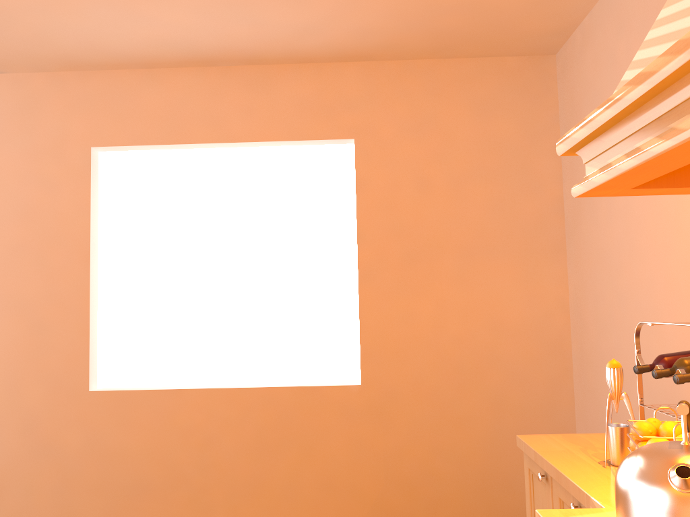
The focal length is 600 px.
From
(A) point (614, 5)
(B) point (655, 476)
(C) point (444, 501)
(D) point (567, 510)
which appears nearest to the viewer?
(B) point (655, 476)

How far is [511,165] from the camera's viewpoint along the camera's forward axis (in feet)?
10.8

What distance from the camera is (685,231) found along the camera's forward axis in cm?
208

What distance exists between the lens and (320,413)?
3.22 m

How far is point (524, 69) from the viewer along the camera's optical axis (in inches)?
132

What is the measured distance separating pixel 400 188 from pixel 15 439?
2.51 meters

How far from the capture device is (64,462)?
3235 mm

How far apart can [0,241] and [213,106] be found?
141 centimetres

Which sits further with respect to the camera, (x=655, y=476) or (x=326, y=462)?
(x=326, y=462)

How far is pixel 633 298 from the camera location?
2.49 meters

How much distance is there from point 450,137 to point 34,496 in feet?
9.83

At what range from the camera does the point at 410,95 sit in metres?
3.35

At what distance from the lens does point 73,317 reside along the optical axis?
330cm

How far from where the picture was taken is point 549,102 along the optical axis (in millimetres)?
3328

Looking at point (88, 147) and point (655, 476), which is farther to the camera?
point (88, 147)

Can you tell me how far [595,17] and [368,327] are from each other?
189 centimetres

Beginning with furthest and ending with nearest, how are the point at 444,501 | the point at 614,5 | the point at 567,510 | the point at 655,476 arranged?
the point at 444,501 > the point at 614,5 > the point at 567,510 > the point at 655,476

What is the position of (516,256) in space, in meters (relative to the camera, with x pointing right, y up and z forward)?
(0.94, 0.01, 3.26)

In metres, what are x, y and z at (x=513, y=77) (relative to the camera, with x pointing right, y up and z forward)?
(0.94, 1.02, 3.34)

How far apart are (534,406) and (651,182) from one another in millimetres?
2265

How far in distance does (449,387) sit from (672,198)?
153 cm

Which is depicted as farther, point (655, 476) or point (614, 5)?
point (614, 5)

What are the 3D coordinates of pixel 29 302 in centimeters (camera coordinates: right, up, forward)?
(-175, -24, 331)
